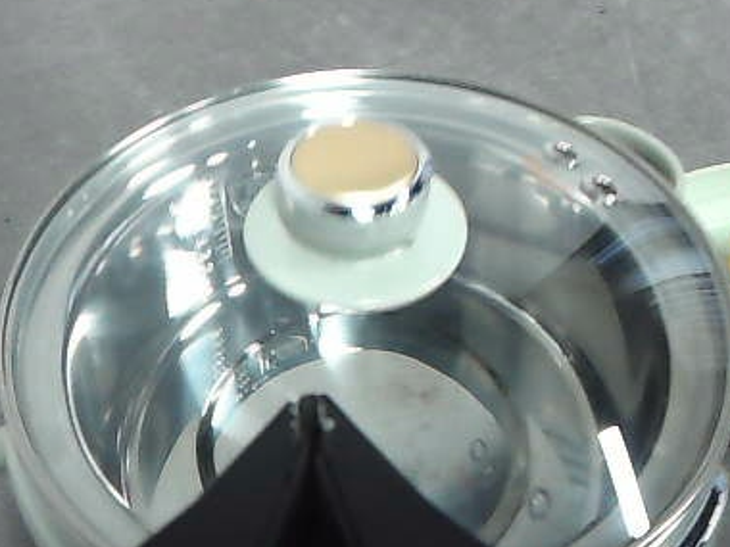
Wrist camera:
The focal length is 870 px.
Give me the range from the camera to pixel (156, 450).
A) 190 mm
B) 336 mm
B
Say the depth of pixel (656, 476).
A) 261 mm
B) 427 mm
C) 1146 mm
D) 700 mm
A
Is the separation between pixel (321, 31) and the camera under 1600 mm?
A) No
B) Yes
B
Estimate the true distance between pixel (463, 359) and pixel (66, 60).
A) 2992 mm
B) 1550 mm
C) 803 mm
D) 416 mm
D
